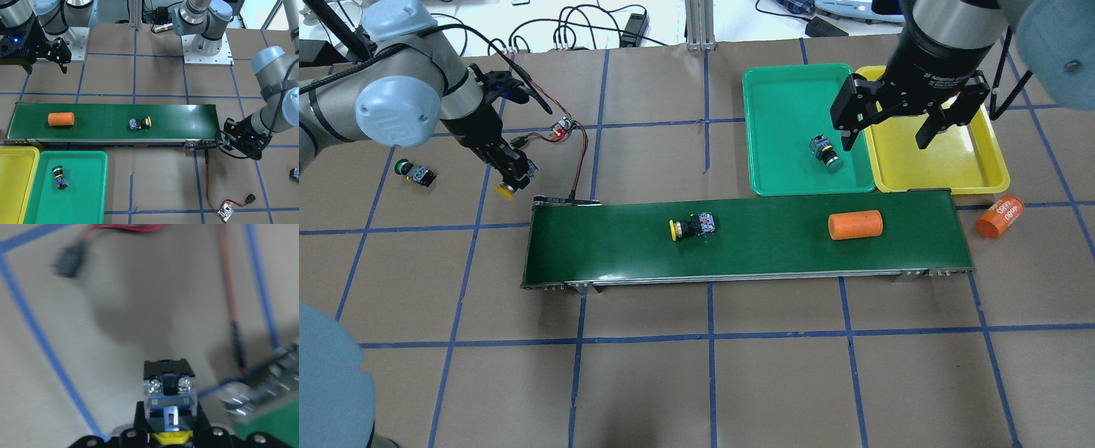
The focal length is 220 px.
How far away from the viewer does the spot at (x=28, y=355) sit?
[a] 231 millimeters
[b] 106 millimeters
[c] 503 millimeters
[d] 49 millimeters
[a]

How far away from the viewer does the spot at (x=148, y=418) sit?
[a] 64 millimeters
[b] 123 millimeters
[b]

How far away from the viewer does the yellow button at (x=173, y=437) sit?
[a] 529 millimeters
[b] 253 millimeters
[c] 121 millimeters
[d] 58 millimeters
[c]

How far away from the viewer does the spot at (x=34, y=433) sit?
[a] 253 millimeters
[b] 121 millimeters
[a]

